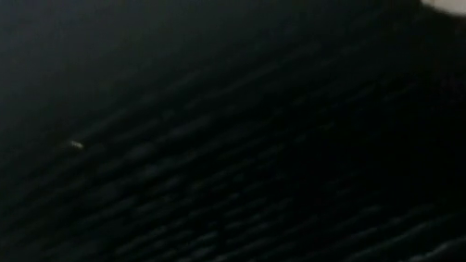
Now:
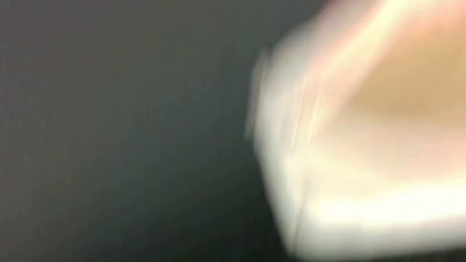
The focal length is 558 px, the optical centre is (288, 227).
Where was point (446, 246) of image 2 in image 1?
out of view
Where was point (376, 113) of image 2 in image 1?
out of view
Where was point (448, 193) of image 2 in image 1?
out of view
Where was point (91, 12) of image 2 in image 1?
out of view
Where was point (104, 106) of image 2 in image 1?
out of view
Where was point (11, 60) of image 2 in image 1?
out of view
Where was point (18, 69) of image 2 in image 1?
out of view
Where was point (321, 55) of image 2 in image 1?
out of view
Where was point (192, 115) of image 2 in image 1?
out of view
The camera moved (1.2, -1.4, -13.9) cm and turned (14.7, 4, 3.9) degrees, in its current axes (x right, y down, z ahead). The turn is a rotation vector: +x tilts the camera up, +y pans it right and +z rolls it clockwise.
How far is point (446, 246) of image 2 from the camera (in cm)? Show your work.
Same point in image 1: out of view, so can't triangulate
Depth: about 27.9 cm
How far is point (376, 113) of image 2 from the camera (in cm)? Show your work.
Same point in image 1: out of view, so can't triangulate
Depth: about 27.9 cm
